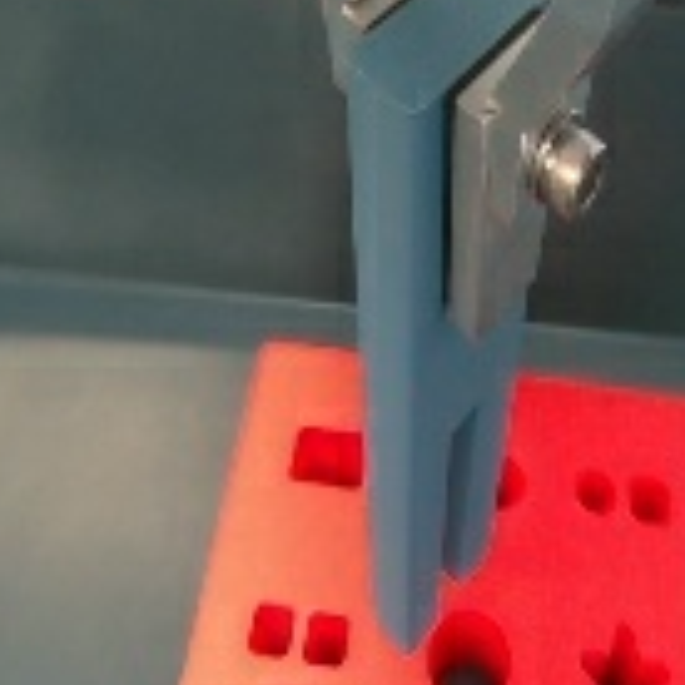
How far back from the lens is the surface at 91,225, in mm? Close to 493 millimetres.
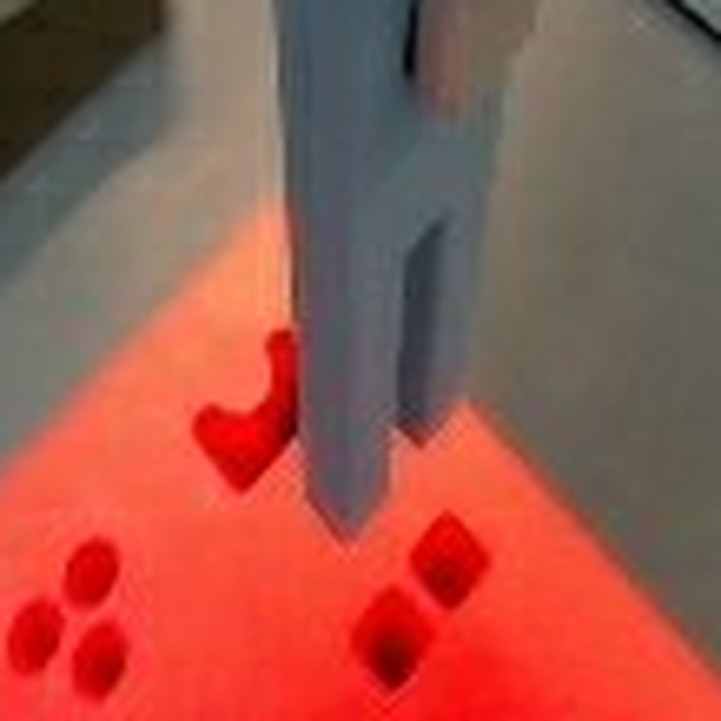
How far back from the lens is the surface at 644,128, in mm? Close to 449 millimetres.
